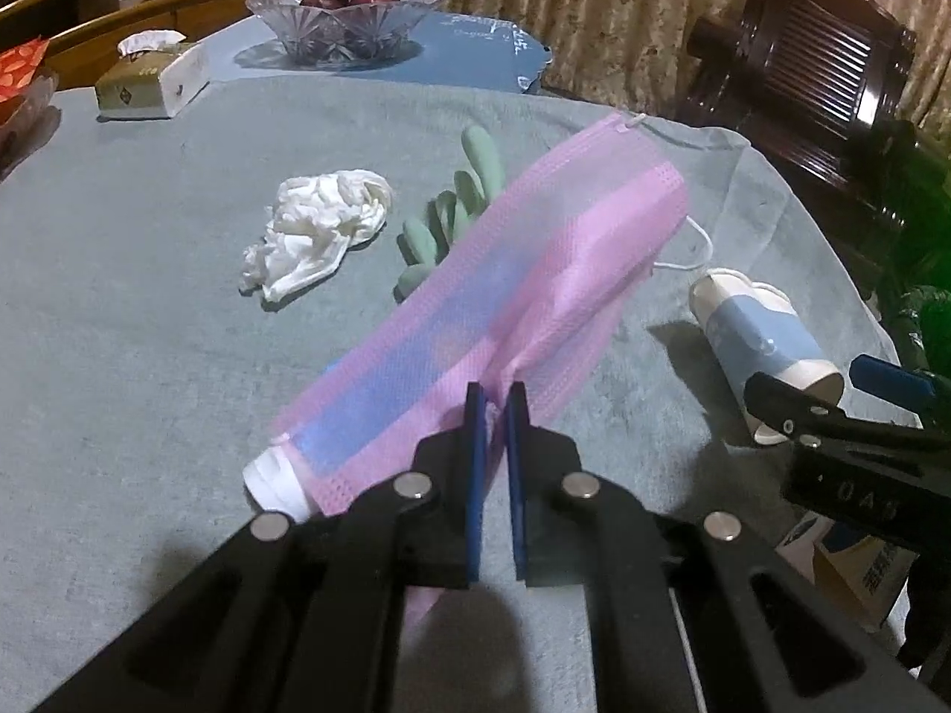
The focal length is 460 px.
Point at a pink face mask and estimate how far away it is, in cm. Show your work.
Position in the image: (525, 301)
Edge pixels: (420, 286), (552, 417)
Span in pixels = √((552 - 420)² + (417 - 286)²) = 186 px
True span ≈ 6.1 cm
Depth = focal length × true span / span in pixels = 460 × 6.1 / 186 = 15.1 cm
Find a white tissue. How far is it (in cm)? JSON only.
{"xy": [331, 213], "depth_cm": 21.2}
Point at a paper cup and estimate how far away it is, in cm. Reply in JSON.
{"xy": [752, 327], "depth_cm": 17.3}
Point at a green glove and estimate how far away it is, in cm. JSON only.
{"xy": [426, 244], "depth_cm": 24.3}
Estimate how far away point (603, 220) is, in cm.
14.2
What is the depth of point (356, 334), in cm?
20.4
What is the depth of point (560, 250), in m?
0.14
